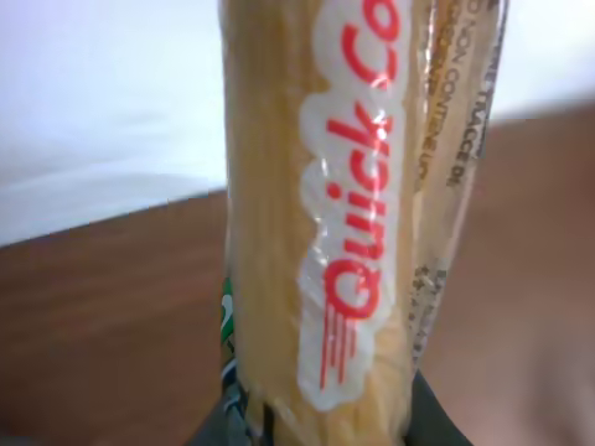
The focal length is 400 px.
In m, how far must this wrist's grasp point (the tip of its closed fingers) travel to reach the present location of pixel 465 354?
0.496

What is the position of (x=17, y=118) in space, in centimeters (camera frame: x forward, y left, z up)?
(41.3, 27.3, 10.3)

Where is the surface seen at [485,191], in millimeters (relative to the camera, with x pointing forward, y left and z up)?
(648, -313, 53)

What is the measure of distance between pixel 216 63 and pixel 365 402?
1.363 ft

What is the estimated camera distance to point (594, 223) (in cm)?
63.3

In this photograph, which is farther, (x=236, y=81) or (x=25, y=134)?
(x=25, y=134)

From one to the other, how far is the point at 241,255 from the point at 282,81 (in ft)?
0.089

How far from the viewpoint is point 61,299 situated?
0.526 metres

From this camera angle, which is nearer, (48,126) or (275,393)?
(275,393)

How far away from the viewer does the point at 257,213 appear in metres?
0.062

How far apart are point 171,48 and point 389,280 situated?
39.5cm

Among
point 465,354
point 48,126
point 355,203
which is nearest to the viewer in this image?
point 355,203

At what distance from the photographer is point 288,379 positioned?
0.061 metres

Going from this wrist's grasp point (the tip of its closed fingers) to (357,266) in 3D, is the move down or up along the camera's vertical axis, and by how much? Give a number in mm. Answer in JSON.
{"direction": "up", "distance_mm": 27}

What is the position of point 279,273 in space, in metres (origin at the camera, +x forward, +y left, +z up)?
(0.061, 0.003, -0.007)

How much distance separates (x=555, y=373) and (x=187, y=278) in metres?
0.510

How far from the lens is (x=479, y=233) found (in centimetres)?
60.9

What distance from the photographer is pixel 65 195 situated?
0.524 meters

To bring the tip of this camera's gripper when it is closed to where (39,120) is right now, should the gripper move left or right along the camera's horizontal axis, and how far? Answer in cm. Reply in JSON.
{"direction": "left", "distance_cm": 26.5}

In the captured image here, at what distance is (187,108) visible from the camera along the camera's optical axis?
1.501 ft

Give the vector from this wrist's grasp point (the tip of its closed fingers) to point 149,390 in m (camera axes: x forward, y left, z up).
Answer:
(0.386, 0.178, -0.162)

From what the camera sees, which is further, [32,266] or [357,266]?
[32,266]

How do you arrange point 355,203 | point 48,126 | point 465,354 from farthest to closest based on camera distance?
point 465,354
point 48,126
point 355,203

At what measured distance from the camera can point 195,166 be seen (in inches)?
21.67

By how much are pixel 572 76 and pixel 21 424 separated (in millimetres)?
885

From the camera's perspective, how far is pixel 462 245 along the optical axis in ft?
1.955

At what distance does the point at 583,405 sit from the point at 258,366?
2.013 feet
